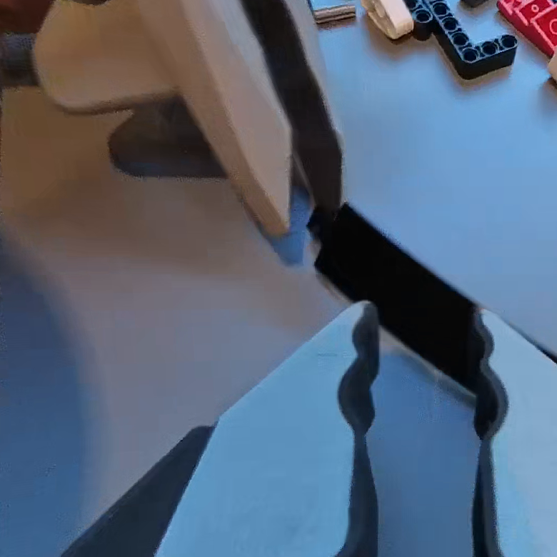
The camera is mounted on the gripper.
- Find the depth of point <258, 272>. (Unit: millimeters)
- I'd say 198 mm.
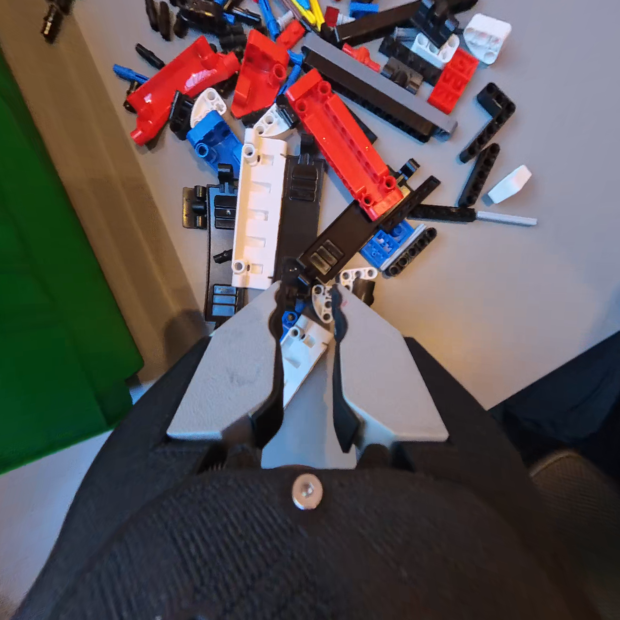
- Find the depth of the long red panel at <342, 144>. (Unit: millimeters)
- I'd say 156 mm.
